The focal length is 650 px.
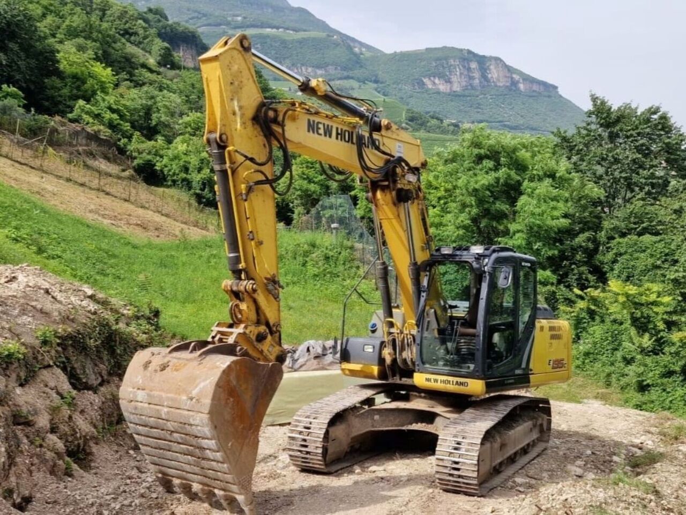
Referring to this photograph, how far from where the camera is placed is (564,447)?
8.99 m

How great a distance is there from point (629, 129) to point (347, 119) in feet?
77.3

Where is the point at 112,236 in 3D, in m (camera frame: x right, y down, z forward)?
(-6.84, -0.61, 19.14)

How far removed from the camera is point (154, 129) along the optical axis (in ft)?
143

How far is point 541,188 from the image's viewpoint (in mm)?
20312

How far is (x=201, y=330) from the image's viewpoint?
12.7 m

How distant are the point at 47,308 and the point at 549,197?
1643cm

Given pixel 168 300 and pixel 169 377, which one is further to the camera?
pixel 168 300

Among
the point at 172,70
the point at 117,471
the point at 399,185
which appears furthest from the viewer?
the point at 172,70

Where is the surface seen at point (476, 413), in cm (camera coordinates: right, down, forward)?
(152, 177, 733)

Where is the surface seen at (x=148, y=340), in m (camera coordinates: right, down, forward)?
(-2.78, 1.19, 9.20)

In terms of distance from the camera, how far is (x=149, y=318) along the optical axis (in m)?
10.1

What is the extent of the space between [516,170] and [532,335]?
1481 cm

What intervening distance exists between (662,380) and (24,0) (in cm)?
5678

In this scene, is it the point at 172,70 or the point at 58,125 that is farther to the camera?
the point at 172,70

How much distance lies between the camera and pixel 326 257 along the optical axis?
23297mm

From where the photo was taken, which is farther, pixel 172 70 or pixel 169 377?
pixel 172 70

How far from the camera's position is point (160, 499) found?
6137 mm

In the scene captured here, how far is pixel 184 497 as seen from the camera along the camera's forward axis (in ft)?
20.0

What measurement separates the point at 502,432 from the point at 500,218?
15047mm

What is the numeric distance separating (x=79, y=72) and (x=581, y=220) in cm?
3335

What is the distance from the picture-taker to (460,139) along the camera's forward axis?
22.3 meters

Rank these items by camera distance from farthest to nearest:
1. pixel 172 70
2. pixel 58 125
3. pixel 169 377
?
pixel 172 70 → pixel 58 125 → pixel 169 377
